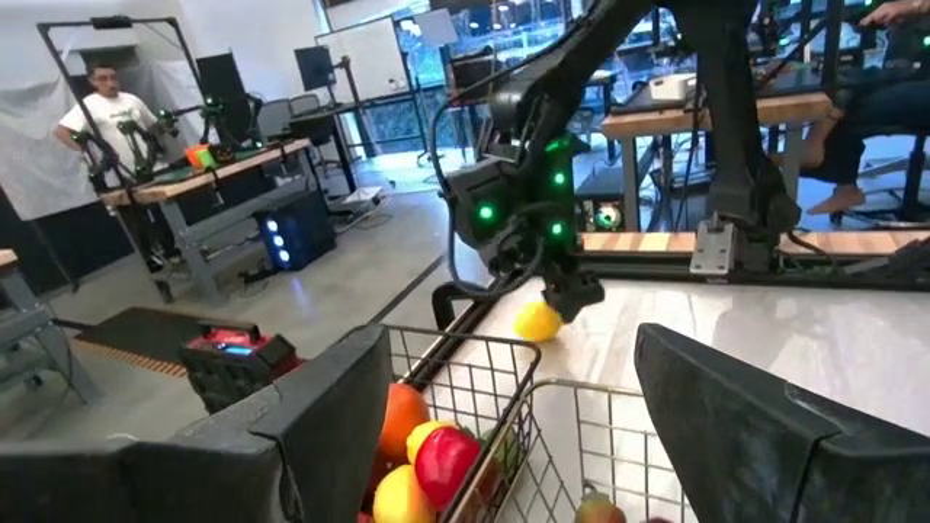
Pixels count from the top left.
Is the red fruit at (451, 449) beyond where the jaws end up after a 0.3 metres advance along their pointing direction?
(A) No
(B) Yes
A

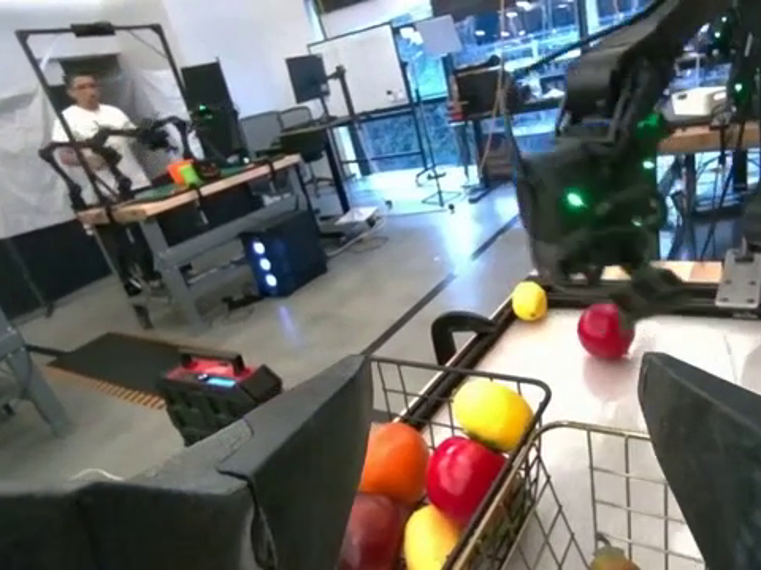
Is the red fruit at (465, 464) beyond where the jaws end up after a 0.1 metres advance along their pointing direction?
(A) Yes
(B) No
A

